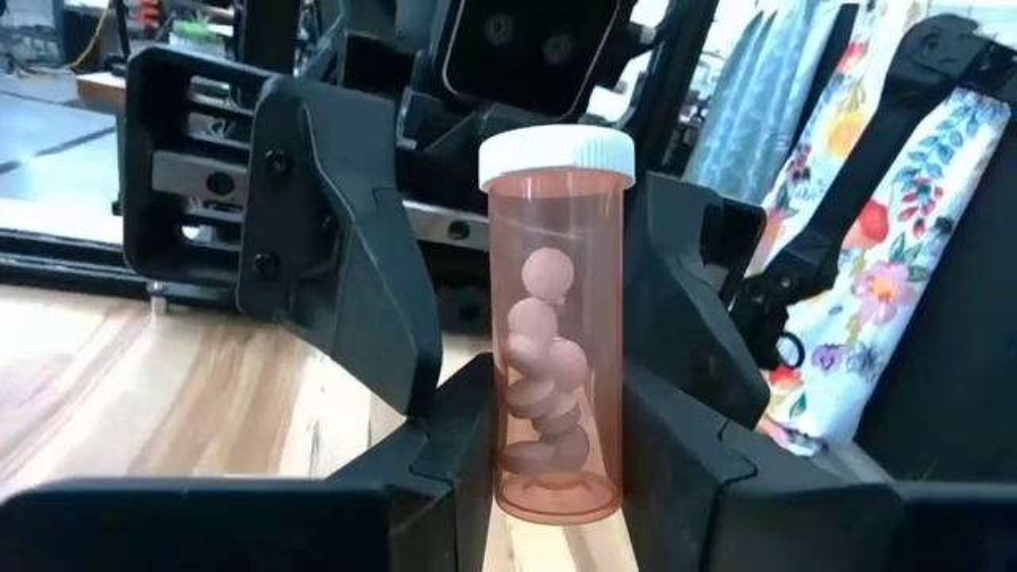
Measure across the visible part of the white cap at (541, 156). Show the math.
Actual size ≈ 2.8 cm
Endpoints: (479, 159), (635, 154)
Apparent size = sqrt((635 - 479)^2 + (159 - 154)^2) = 156 px
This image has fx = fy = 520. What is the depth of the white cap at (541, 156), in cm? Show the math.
Distance = focal length * actual size / apparent size = 520 * 2.8 / 156 = 9.3 cm
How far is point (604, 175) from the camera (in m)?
0.089
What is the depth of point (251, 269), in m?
0.118
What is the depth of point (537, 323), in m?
0.089
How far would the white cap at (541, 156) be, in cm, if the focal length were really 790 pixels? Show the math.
Distance = focal length * actual size / apparent size = 790 * 2.8 / 156 = 14.2 cm
